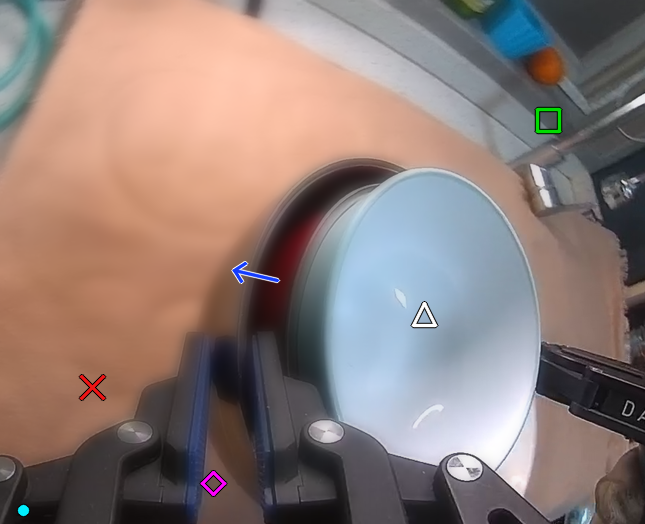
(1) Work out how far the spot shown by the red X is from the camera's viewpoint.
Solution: 19.3 cm.
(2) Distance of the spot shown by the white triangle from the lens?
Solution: 16.6 cm.
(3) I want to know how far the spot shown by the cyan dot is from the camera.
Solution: 5.6 cm.
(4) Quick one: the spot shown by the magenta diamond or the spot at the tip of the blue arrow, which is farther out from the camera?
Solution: The spot shown by the magenta diamond.
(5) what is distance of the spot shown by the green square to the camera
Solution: 68.6 cm.
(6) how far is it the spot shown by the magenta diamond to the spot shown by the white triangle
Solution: 14.8 cm.
